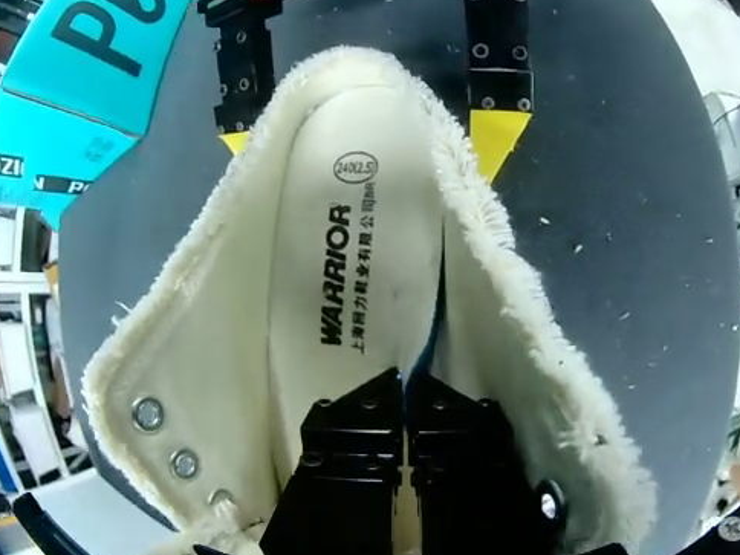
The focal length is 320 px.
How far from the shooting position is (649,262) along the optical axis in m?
0.10

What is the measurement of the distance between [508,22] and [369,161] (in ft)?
0.21

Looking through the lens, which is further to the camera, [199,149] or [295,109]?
[199,149]

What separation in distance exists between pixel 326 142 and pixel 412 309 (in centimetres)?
6.3

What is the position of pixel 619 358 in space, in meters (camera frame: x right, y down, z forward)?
(0.100, 0.036, 0.100)

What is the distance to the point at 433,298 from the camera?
101 mm

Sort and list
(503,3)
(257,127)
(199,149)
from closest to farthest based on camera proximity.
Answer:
(503,3)
(257,127)
(199,149)

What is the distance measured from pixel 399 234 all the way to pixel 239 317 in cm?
5.7

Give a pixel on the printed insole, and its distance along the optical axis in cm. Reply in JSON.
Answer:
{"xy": [357, 249], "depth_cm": 10.5}

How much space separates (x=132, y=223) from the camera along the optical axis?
0.20 meters

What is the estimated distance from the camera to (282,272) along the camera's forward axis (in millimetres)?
111

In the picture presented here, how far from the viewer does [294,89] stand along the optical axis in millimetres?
92

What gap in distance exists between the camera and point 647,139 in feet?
0.30

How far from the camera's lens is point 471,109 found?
0.08m

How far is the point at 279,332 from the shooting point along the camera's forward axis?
112 mm

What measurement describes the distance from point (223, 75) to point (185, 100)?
4.96 inches

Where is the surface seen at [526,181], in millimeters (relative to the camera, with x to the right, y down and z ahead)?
(61, -37, 112)

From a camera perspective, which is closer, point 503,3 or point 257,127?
point 503,3
